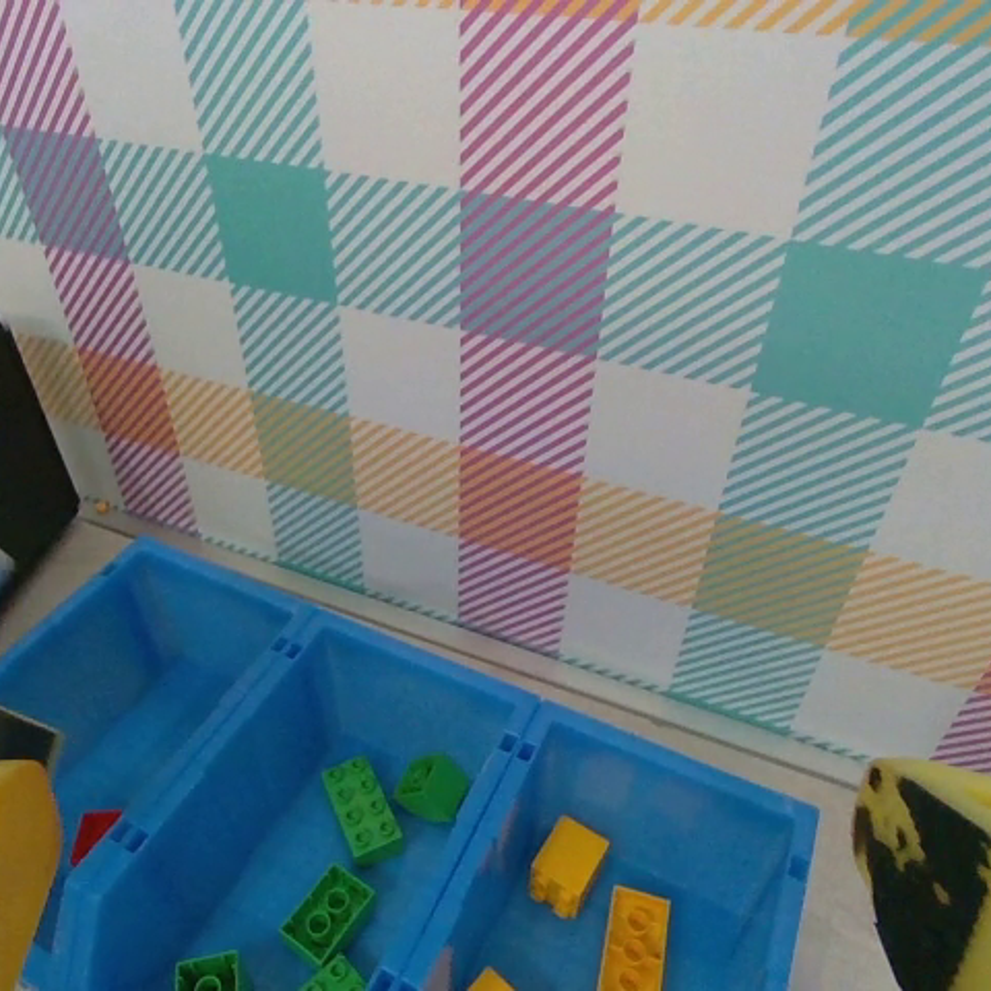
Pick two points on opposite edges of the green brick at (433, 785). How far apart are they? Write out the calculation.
Real size ≈ 4.0 cm
Edges: (419, 815), (448, 757)
Apparent size = √((448 - 419)² + (815 - 757)²) = 65 px
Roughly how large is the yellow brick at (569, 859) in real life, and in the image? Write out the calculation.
Real size ≈ 4.9 cm
Edges: (548, 903), (586, 827)
Apparent size = √((586 - 548)² + (903 - 827)²) = 85 px
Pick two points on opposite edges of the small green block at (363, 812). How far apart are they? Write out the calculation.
Real size ≈ 6.4 cm
Edges: (343, 765), (383, 858)
Apparent size = √((383 - 343)² + (858 - 765)²) = 101 px
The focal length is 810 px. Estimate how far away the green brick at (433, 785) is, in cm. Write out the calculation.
Distance = focal length × real size / apparent size = 810 × 4.0 / 65 = 49.8 cm
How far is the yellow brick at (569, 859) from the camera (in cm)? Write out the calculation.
Distance = focal length × real size / apparent size = 810 × 4.9 / 85 = 46.7 cm
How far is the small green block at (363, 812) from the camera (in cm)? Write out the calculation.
Distance = focal length × real size / apparent size = 810 × 6.4 / 101 = 51.3 cm
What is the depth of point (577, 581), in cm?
59.1
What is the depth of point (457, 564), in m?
0.634
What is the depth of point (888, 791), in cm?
8.7
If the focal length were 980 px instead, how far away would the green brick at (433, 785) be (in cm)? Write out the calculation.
Distance = focal length × real size / apparent size = 980 × 4.0 / 65 = 60.3 cm
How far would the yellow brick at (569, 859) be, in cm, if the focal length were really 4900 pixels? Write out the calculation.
Distance = focal length × real size / apparent size = 4900 × 4.9 / 85 = 282.5 cm
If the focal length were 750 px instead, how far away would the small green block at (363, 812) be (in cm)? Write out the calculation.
Distance = focal length × real size / apparent size = 750 × 6.4 / 101 = 47.5 cm
